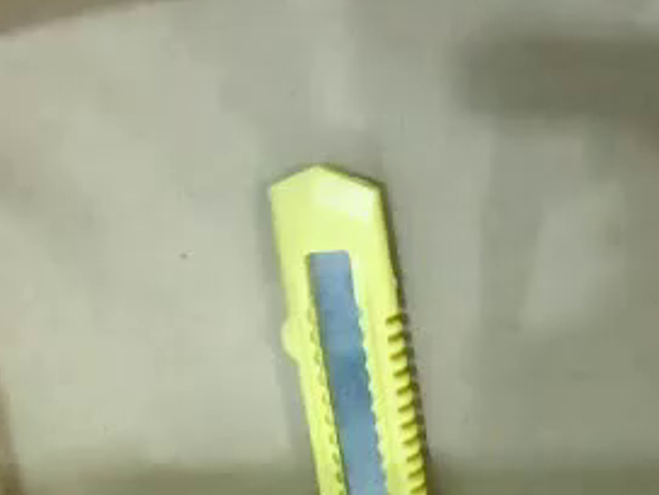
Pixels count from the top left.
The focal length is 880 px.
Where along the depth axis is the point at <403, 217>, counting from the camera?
Roughly 185 mm
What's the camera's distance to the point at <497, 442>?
Roughly 191 mm
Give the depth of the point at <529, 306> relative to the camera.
Roughly 182 mm
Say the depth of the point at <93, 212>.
Roughly 201 mm
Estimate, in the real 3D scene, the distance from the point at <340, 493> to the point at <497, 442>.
Roughly 37 mm
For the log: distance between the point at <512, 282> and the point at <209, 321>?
Roughly 69 mm
